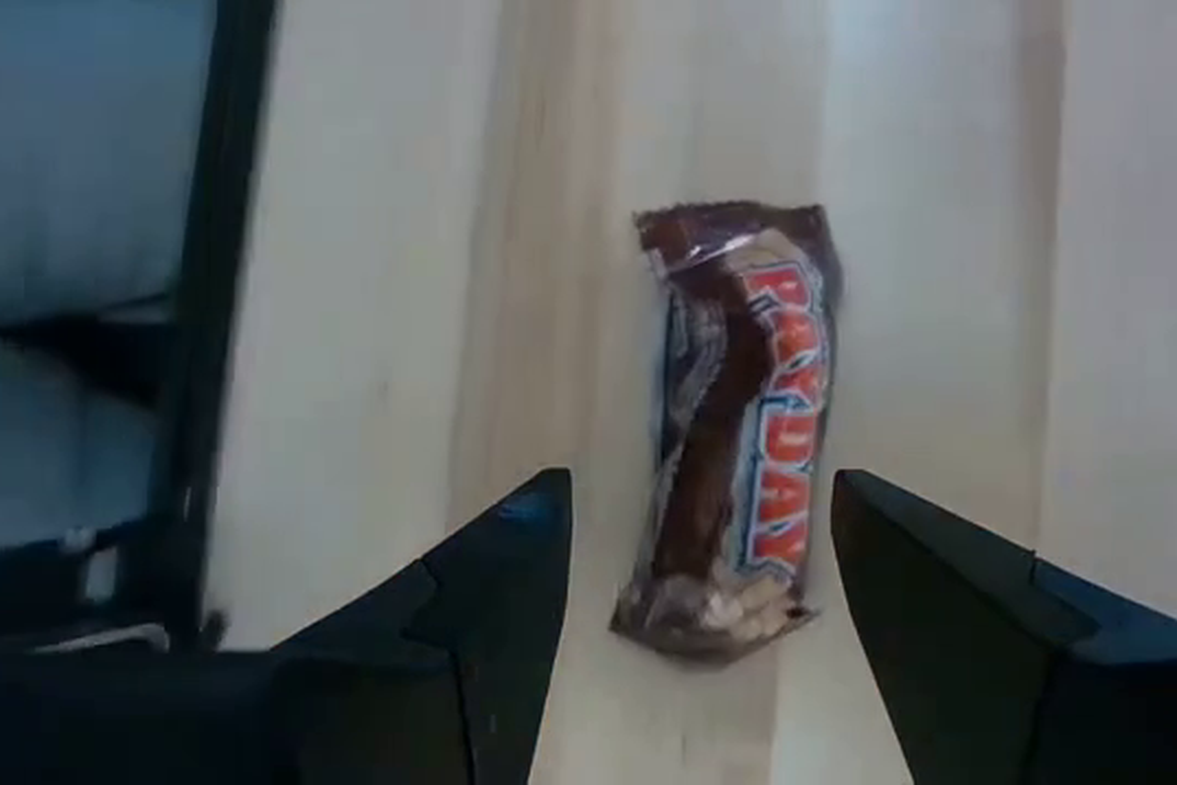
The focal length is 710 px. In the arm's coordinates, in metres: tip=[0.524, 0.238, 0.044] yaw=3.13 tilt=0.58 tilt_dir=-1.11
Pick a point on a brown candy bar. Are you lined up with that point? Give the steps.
Brown candy bar: pixel (739, 255)
Where the gripper would land: (723, 510)
Gap right in the picture ≈ 0.003 m
Gap up in the picture ≈ 0.041 m
Picture right, in the arm's axes = (cos(yaw), sin(yaw)) = (cos(3.13), sin(3.13)) = (-1.000, 0.012)
Picture up, in the arm's axes = (-sin(yaw), cos(yaw)) = (-0.012, -1.000)
Move = gap right × picture right + gap up × picture up = 0.003 × (-1.000, 0.012) + 0.041 × (-0.012, -1.000) = (-0.003, -0.041) m
Target = tip + move = (0.524, 0.238) + (-0.003, -0.041) = (0.521, 0.197) m
Distance to move = √((-0.003)² + (-0.041)²) = 0.041 m
Lined up (within 0.02 m)? 0.041 ≥ 0.02, so no
